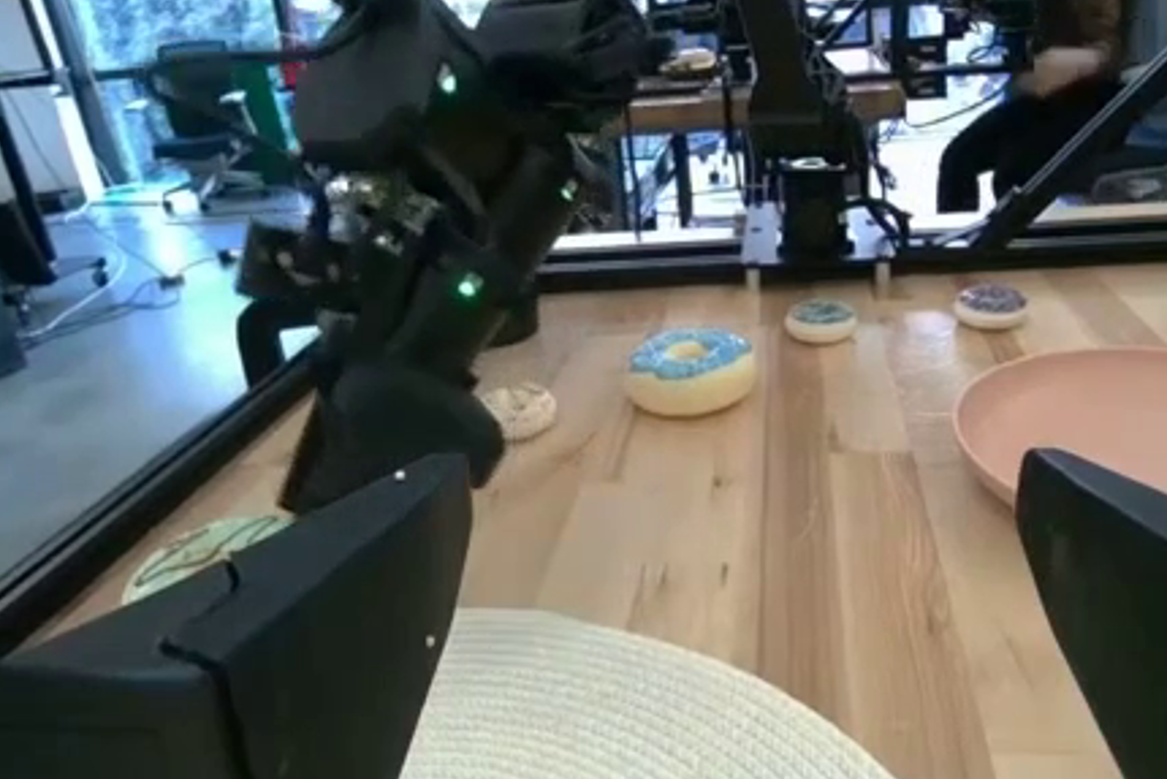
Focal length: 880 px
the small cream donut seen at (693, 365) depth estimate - 53.2cm
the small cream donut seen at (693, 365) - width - 7.8cm
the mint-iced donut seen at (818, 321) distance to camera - 62.4cm
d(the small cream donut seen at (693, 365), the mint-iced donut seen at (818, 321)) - 13.2cm
